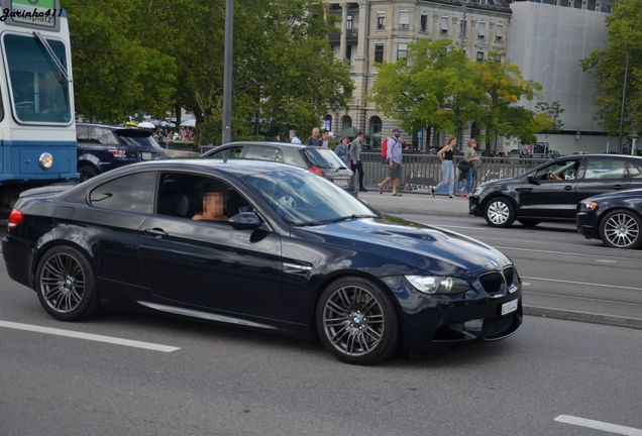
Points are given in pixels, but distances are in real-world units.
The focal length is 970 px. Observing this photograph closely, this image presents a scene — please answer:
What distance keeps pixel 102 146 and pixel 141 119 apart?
2761 centimetres

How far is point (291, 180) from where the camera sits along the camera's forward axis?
808 cm

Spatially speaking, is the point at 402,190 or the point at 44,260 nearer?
the point at 44,260

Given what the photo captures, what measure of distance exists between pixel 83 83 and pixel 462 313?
29769 mm

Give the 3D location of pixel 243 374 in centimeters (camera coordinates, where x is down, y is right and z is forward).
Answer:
(109, -54, 671)

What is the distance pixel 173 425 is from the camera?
552 cm

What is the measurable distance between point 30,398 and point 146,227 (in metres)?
2.18

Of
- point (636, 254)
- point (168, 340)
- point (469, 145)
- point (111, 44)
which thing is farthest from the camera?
point (111, 44)

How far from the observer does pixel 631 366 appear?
7.15m

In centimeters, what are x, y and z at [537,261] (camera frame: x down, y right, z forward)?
(62, 307, 1372)

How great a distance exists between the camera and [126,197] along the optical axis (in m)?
8.24

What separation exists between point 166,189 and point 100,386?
2179 millimetres

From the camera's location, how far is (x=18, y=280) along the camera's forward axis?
870cm

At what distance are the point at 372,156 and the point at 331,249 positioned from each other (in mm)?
24278

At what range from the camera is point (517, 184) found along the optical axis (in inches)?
775

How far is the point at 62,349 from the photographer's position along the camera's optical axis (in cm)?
739

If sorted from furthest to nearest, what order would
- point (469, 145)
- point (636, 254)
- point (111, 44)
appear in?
point (111, 44) > point (469, 145) > point (636, 254)

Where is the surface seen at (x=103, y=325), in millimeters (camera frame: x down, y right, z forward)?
(920, -1862, 8281)

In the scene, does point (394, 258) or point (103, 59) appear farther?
point (103, 59)

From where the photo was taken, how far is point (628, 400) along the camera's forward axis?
622 centimetres

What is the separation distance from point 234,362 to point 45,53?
30.9 ft

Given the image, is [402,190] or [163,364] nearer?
[163,364]

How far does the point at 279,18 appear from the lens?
2504 inches
